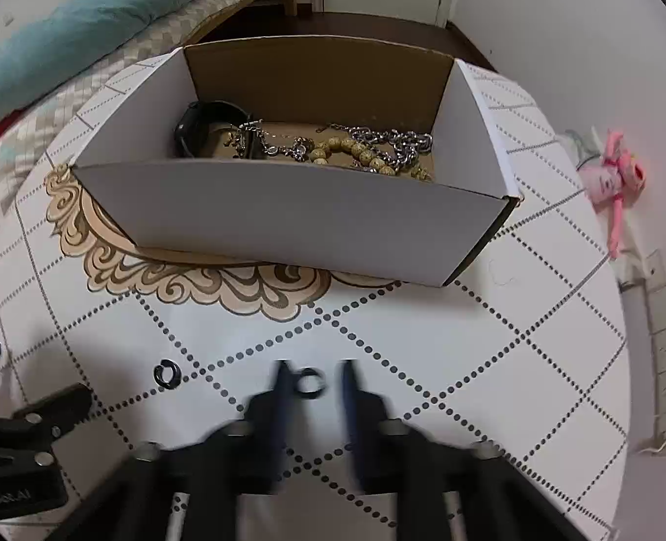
**Question:** How much distance separates the camera from the patterned round table at <488, 352>?
**Answer:** ~13.2 cm

**Question:** Which lies at the greater depth: the white cardboard box at <287, 215> or point <336, 55>?
**Answer:** Point <336, 55>

**Question:** For point <386, 113> and point <455, 330>, whose distance to the camera is larger?
**Answer:** Point <386, 113>

